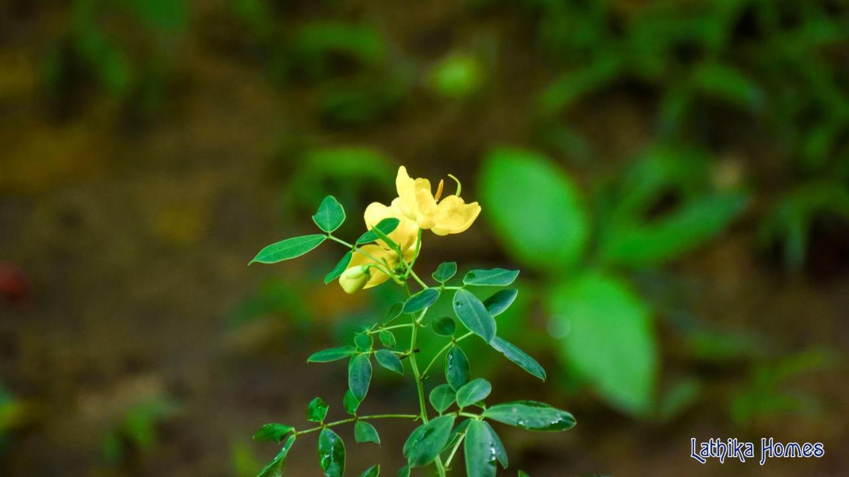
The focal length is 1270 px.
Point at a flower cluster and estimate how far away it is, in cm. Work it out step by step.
Position in the image: (408, 228)
Edge pixels: (340, 284), (459, 183)
Apparent size = √((459 − 340)² + (284 − 183)²) = 156 px
True size ≈ 7.2 cm
Distance = focal length × true size / apparent size = 1270 × 7.2 / 156 = 58.6 cm
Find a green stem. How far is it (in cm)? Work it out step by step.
Position in the image: (420, 386)
Edge pixels: (414, 318), (440, 476)
Apparent size = √((440 − 414)² + (476 − 318)²) = 160 px
True size ≈ 7.2 cm
Distance = focal length × true size / apparent size = 1270 × 7.2 / 160 = 57.1 cm
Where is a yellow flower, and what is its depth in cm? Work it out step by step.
Position in the image: (381, 248)
Edge pixels: (352, 292), (402, 213)
Apparent size = √((402 − 352)² + (292 − 213)²) = 93 px
True size ≈ 4.4 cm
Distance = focal length × true size / apparent size = 1270 × 4.4 / 93 = 60.1 cm
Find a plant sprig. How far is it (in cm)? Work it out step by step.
Position in the image: (457, 369)
Edge pixels: (315, 214), (496, 468)
Apparent size = √((496 − 315)² + (468 − 214)²) = 312 px
True size ≈ 14.2 cm
Distance = focal length × true size / apparent size = 1270 × 14.2 / 312 = 57.8 cm
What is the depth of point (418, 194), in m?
0.58
